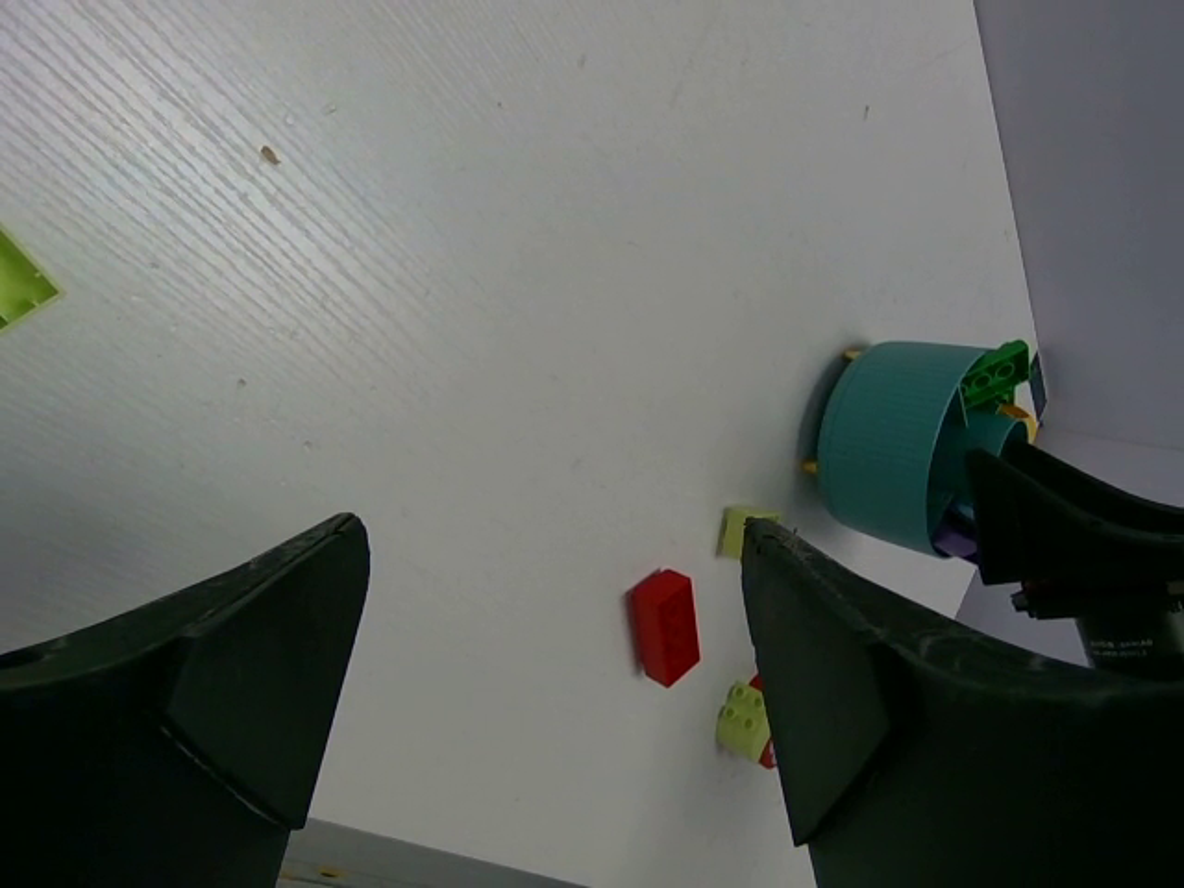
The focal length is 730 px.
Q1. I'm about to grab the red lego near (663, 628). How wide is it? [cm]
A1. Approx. 3.9 cm

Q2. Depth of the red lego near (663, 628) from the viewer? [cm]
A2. Approx. 42.3 cm

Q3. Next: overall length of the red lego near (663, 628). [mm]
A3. Approx. 69 mm

